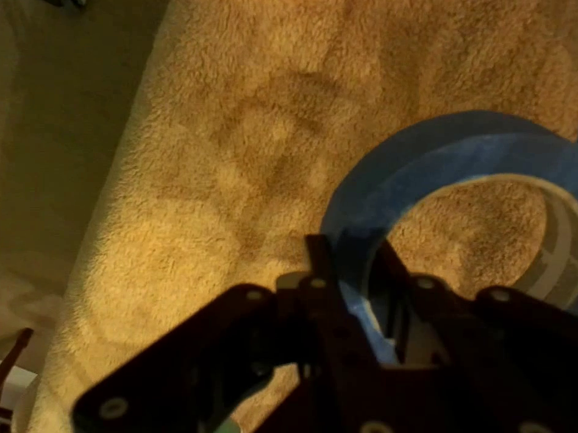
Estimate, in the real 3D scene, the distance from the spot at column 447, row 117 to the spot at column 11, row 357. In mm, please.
Roughly 1344 millimeters
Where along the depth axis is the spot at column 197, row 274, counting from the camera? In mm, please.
Roughly 292 millimeters
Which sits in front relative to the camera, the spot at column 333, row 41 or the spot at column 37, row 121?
The spot at column 333, row 41
